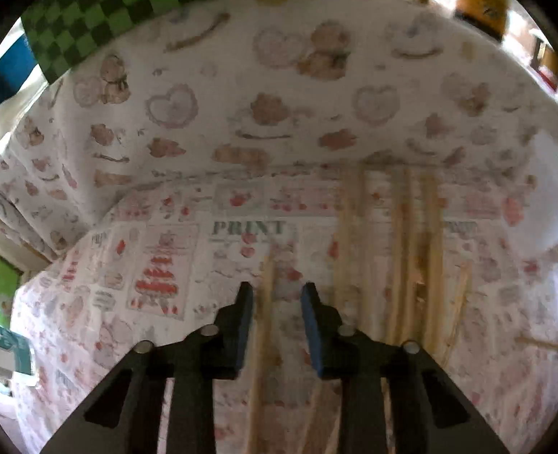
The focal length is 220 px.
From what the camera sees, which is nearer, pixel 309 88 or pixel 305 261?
pixel 309 88

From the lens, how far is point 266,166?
17.6cm

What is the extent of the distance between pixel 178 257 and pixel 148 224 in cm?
5.0

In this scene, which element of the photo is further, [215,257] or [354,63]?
[215,257]

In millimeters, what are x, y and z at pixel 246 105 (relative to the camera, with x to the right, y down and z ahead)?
(-20, -76, 122)

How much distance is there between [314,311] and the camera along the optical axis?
0.301ft

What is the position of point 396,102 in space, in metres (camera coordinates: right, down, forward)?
(0.082, -0.086, 0.120)

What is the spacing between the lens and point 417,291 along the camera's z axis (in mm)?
120

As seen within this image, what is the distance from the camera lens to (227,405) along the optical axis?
96 mm

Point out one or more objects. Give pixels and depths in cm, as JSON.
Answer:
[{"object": "cloth", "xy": [175, 265], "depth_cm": 14.6}, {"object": "chopsticks", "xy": [413, 250], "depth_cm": 13.5}]

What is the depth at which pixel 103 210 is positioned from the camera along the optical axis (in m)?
0.19

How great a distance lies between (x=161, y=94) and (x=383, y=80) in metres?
0.14

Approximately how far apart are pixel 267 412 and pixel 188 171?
18.6 cm

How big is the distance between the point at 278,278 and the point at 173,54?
15.1cm

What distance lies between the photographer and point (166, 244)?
0.16 meters

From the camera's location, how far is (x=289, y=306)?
126mm

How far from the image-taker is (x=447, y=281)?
0.12 m

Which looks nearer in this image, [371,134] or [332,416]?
[332,416]
